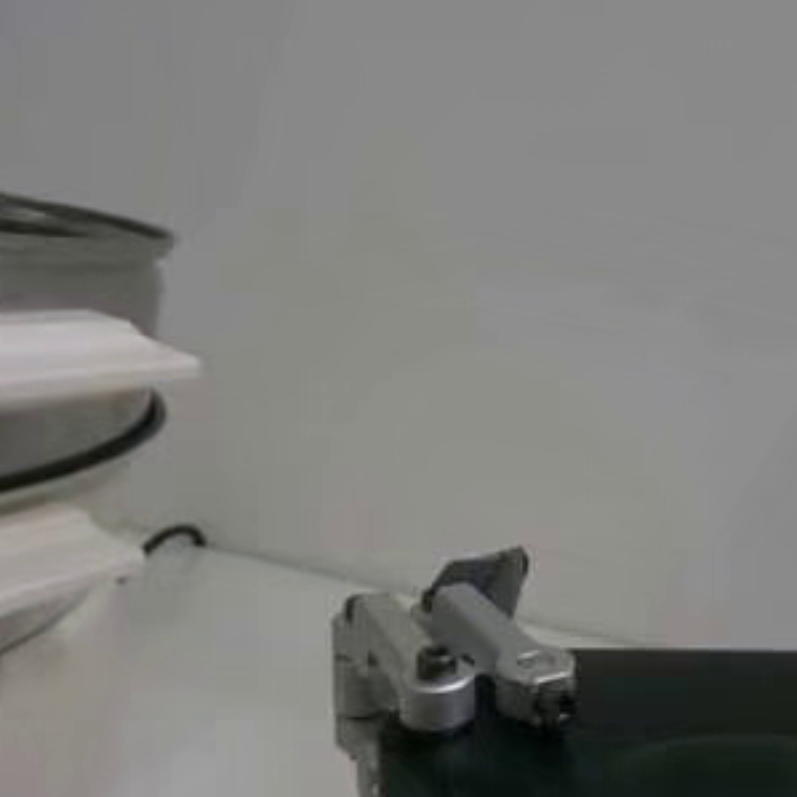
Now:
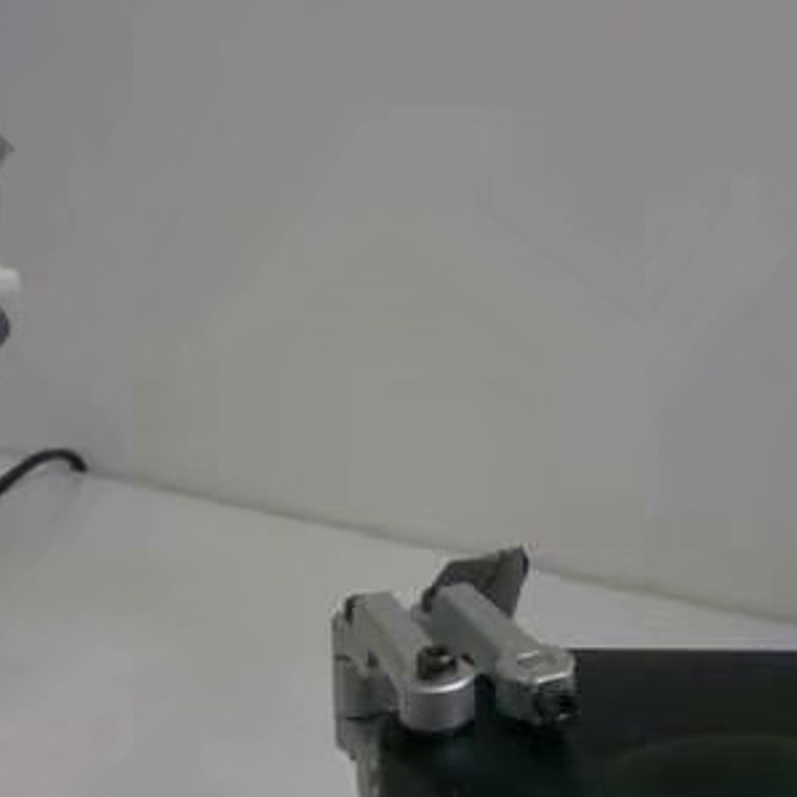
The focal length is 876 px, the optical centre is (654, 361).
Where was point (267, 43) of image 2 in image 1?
[385, 131]
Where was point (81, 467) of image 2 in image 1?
[200, 542]
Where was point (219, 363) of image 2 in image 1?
[335, 439]
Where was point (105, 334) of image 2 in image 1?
[227, 412]
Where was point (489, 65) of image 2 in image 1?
[597, 143]
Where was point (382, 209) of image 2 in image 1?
[493, 285]
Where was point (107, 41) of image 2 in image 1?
[237, 135]
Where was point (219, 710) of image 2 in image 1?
[351, 791]
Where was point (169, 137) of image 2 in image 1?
[291, 222]
